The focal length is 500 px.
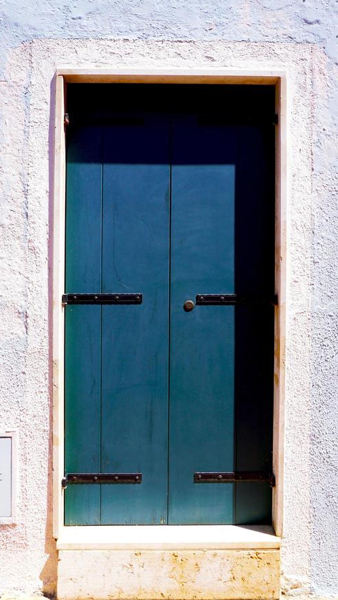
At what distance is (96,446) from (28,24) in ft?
6.93

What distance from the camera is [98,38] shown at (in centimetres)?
240

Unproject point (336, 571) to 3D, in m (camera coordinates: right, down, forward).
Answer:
(0.83, 1.34, 2.45)

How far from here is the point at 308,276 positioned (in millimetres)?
2442

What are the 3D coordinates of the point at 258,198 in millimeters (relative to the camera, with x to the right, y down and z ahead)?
(462, -523, 2540)

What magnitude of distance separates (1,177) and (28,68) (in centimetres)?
54

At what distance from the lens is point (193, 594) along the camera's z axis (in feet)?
7.79

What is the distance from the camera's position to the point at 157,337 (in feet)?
8.25

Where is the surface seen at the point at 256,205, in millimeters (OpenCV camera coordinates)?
(452, -484, 2541)

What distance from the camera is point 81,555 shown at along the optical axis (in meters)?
2.37

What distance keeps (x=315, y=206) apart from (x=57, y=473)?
5.96ft

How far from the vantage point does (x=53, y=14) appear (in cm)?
240

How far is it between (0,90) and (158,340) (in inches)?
57.2

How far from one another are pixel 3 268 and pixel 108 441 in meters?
1.01

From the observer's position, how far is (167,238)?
2.52 m

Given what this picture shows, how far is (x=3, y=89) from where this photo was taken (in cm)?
241

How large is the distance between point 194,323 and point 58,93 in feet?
4.29

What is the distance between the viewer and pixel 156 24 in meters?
2.40
